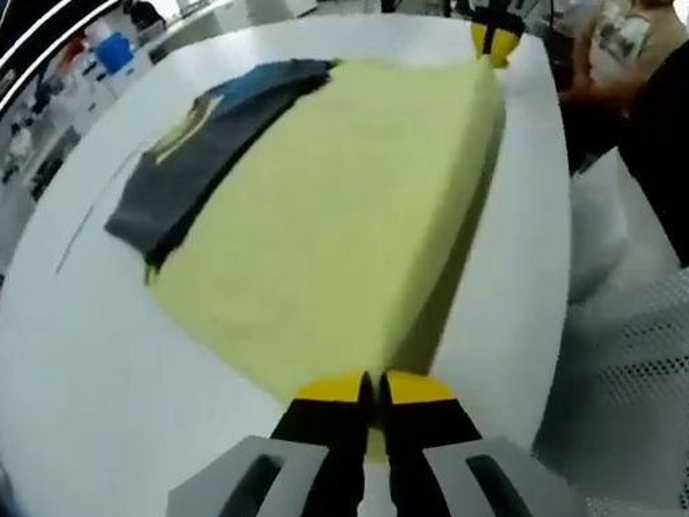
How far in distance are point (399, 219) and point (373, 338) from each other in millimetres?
76

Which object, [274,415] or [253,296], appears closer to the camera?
[274,415]

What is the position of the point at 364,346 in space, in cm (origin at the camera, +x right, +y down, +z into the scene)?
(0.9, 4.3, 13.6)

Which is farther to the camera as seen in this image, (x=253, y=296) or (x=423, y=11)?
(x=423, y=11)

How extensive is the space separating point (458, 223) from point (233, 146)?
0.226m

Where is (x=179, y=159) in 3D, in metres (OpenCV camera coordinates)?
(-0.194, -0.111, 0.279)

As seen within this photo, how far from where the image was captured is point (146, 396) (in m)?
0.163

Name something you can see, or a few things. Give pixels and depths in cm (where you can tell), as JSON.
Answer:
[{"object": "white bench", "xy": [77, 378]}, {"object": "garment", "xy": [334, 216], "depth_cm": 18.9}]

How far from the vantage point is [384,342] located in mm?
134

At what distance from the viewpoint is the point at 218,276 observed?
0.188m

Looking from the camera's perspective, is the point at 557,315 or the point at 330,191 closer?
the point at 557,315

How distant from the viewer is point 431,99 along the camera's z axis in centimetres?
23.7

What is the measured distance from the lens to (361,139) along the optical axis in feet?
0.736

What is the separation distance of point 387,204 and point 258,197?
10.2 centimetres

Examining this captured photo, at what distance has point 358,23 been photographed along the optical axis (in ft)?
1.374

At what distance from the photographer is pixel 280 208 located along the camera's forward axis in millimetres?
205

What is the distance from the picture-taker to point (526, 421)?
0.380 ft

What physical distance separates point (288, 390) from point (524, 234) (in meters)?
0.178
